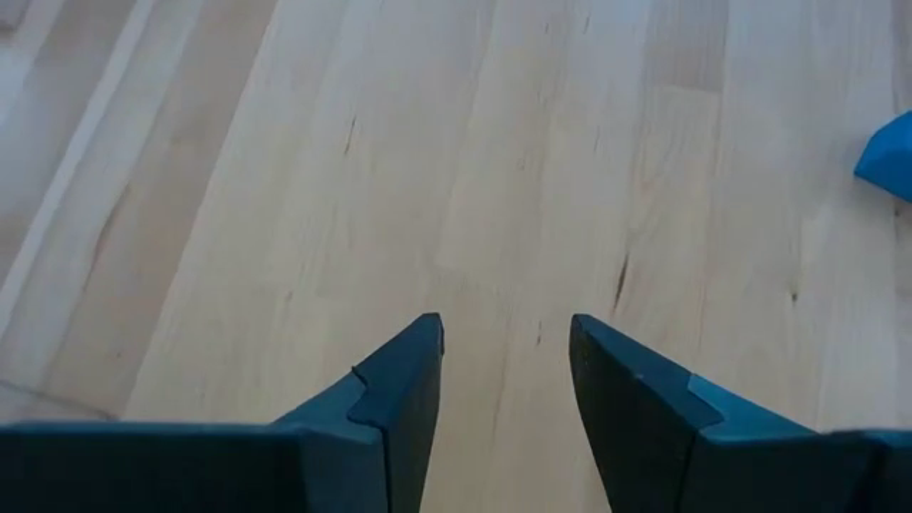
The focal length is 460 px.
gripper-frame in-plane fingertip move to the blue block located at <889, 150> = right 0.21 m, up 0.03 m
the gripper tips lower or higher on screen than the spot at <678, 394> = higher
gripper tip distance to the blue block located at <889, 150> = 0.26 m
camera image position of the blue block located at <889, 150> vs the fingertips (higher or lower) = higher
